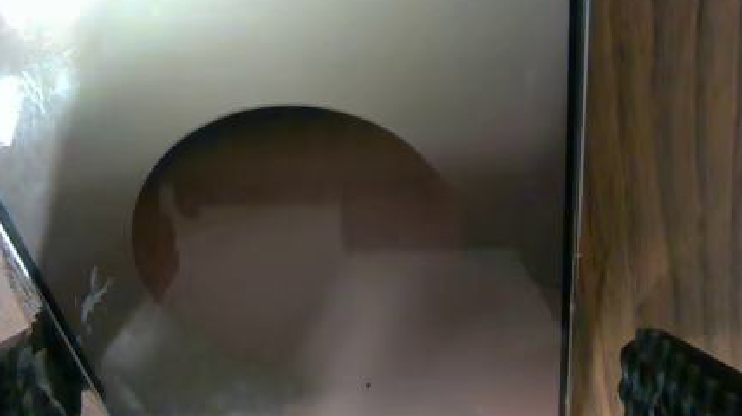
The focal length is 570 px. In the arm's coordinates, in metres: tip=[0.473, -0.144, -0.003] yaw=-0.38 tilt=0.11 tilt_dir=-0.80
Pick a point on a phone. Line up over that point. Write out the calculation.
Phone: pixel (240, 45)
Spot straight below the gripper: (356, 361)
Error right in the picture ≈ -0.014 m
Error up in the picture ≈ 0.056 m
Picture right, in the arm's axes = (cos(yaw), sin(yaw)) = (cos(-0.38), sin(-0.38)) = (0.929, -0.371)
Picture up, in the arm's axes = (-sin(yaw), cos(yaw)) = (0.371, 0.929)
Move = error right × picture right + error up × picture up = -0.014 × (0.929, -0.371) + 0.056 × (0.371, 0.929) = (0.008, 0.057) m
Target = tip + move = (0.473, -0.144) + (0.008, 0.057) = (0.481, -0.087) m
Length of the move = √(0.008² + 0.057²) = 0.058 m
Lined up before moving (within 0.02 m)? 0.058 ≥ 0.02, so no
